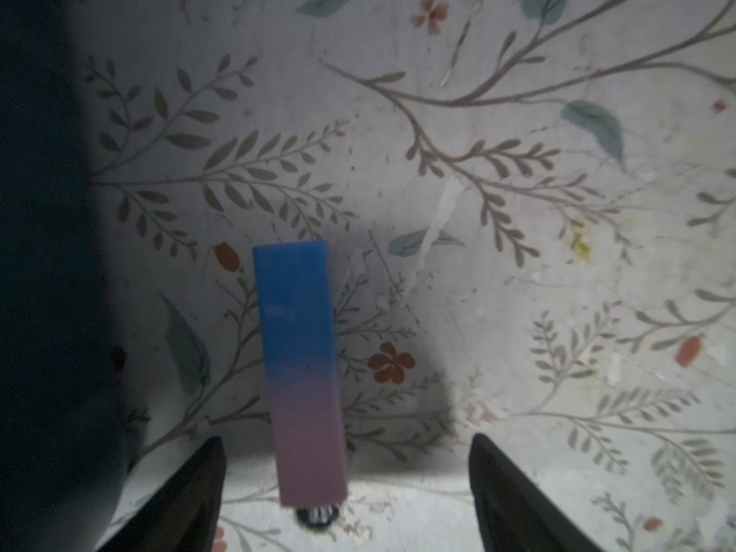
the surface at (609, 445) vs the surface at (495, 454) closest ... the surface at (495, 454)
distance from the surface at (431, 319) to the surface at (368, 257) ... 2.8 cm
the surface at (642, 358) depth from viewpoint ... 11.3 cm
camera range to the surface at (431, 319) ... 10.3 cm
measured distance the surface at (642, 358) to the surface at (231, 439) ... 14.1 cm
